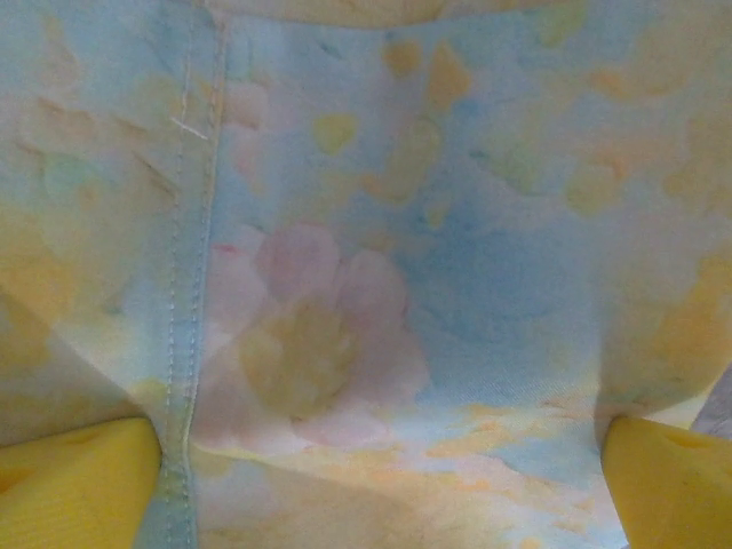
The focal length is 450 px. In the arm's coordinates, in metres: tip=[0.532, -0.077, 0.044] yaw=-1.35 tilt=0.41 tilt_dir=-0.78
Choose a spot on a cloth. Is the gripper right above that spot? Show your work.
Cloth: at (407, 254)
Spot straight below the gripper: (377, 444)
Offset right in the image ≈ 0.006 m
Offset up in the image ≈ 0.040 m
Image right, in the arm's axes = (cos(yaw), sin(yaw)) = (cos(-1.35), sin(-1.35)) = (0.219, -0.976)
Image up, in the arm's axes = (-sin(yaw), cos(yaw)) = (0.976, 0.219)
Move = offset right × image right + offset up × image up = 0.006 × (0.219, -0.976) + 0.040 × (0.976, 0.219) = (0.040, 0.003) m
Target = tip + move = (0.532, -0.077) + (0.040, 0.003) = (0.572, -0.074) m
Length of the move = √(0.040² + 0.003²) = 0.040 m
Lined up (within 0.02 m)? 0.040 ≥ 0.02, so no
